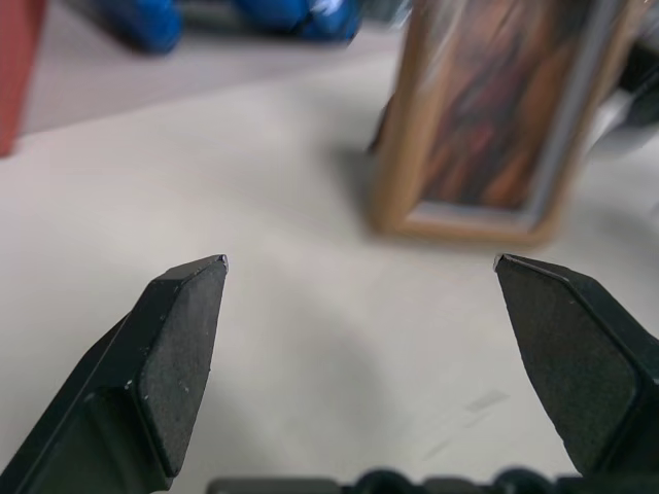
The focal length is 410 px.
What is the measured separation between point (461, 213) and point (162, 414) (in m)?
0.195

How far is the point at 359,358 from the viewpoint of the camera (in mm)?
157

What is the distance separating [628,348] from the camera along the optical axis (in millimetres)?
62

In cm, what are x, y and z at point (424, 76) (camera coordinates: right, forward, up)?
(4.5, 19.3, 8.2)

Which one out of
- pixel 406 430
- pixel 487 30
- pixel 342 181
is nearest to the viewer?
pixel 406 430

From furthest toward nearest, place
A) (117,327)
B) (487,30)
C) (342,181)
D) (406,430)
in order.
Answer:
(342,181) > (487,30) > (406,430) > (117,327)

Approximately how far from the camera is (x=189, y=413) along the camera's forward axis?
0.256ft

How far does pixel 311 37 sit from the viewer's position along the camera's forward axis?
1.236 feet

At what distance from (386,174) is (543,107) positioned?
0.091m

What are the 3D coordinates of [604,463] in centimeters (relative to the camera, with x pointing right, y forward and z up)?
(4.5, 6.6, -3.5)

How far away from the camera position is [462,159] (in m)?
0.216

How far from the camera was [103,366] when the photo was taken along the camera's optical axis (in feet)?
0.200

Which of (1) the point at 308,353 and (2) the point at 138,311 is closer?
(2) the point at 138,311

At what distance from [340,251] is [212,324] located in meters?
0.112

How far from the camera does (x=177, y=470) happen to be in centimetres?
7.1

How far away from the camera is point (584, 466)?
7.0cm

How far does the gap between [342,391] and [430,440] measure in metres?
0.035

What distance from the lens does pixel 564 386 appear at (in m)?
0.076

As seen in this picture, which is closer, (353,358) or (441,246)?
(353,358)

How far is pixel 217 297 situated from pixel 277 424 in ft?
0.176

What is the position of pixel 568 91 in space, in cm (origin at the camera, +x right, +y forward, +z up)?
(12.7, 21.2, 8.4)

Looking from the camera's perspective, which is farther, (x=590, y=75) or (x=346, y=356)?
(x=590, y=75)
